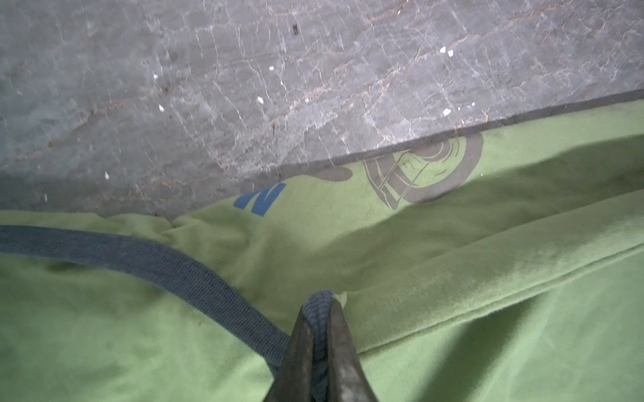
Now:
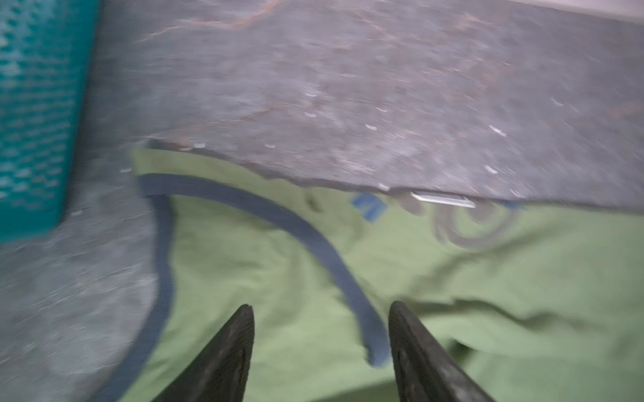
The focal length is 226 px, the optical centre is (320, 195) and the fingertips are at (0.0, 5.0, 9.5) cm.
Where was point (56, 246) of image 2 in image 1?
out of view
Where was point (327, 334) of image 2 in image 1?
out of view
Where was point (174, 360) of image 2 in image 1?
out of view
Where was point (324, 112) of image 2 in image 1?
[181, 97]
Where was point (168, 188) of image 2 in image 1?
out of view
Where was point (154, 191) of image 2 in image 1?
out of view
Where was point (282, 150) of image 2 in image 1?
[127, 177]
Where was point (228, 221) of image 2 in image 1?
[62, 312]
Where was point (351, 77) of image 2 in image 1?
[212, 29]
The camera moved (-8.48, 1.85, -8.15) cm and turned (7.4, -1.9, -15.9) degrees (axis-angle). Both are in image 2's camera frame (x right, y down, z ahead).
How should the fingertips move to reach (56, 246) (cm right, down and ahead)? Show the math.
Match in image 1: out of view, so can't triangulate
Depth: about 20.5 cm
Right of the camera: about -24.1 cm
Down from the camera: about 4.4 cm
From the fingertips = (right, down, depth) - fingertips = (-24.1, 4.4, 20.5) - (0.0, 5.0, 9.5) = (-24.1, -0.6, 11.0) cm
Between the fingers? no
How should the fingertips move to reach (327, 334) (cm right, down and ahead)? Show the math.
Match in image 1: out of view, so can't triangulate
Depth: about 20.9 cm
Right of the camera: about 0.7 cm
Down from the camera: about 12.1 cm
From the fingertips = (right, down, depth) - fingertips = (0.7, 12.1, 20.9) - (0.0, 5.0, 9.5) = (0.7, 7.1, 11.4) cm
Between the fingers? no
